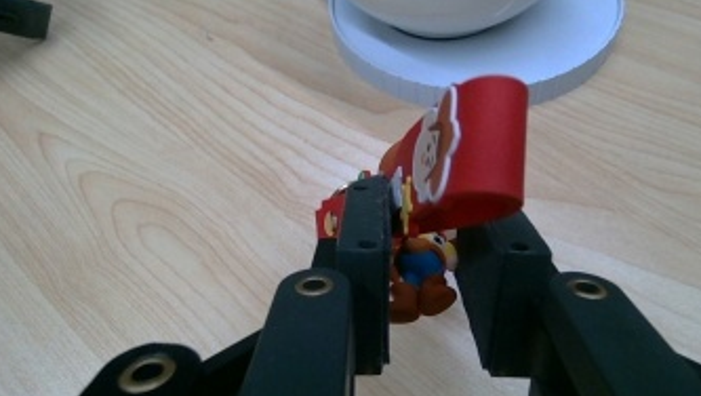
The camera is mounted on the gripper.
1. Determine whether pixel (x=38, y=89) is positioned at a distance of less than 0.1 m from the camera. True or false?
False.
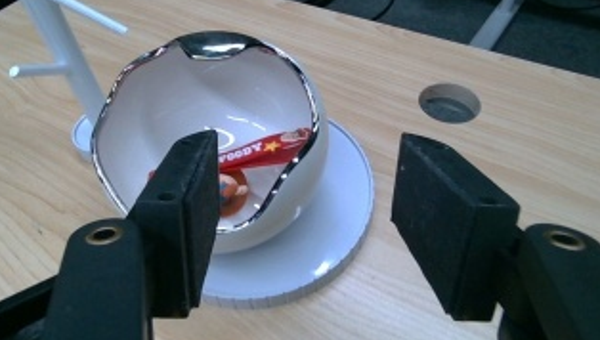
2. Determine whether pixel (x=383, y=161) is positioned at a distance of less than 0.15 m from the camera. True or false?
False.
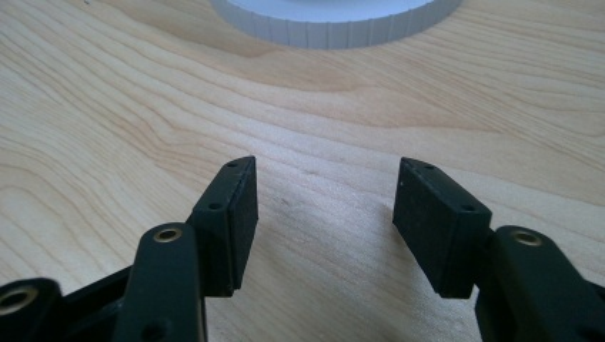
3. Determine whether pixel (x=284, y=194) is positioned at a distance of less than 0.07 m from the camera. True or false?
False.
